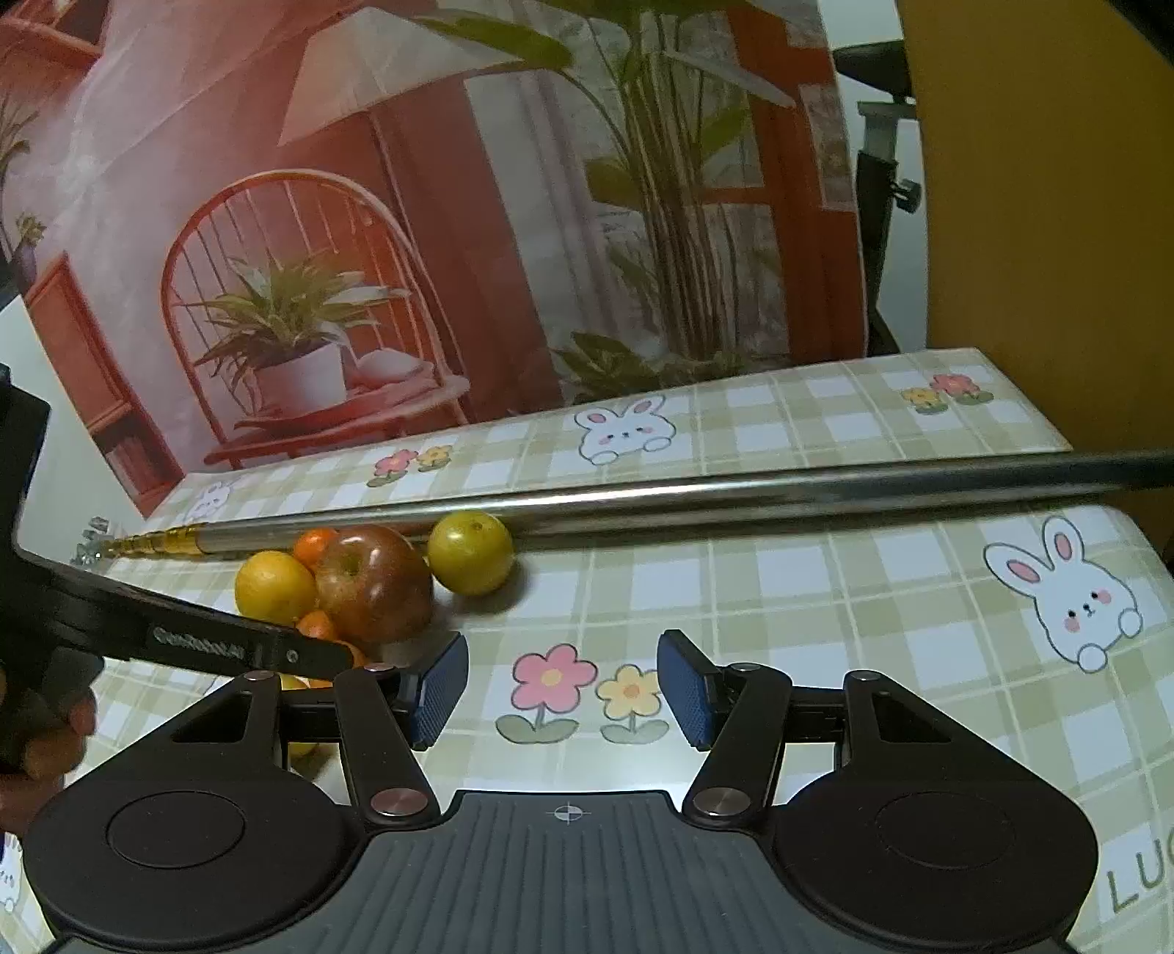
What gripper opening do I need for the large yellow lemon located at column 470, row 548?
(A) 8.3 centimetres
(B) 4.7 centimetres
B

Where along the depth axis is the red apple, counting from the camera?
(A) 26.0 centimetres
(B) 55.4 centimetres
A

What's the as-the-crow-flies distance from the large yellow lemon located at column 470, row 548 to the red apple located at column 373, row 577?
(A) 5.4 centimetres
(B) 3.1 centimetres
A

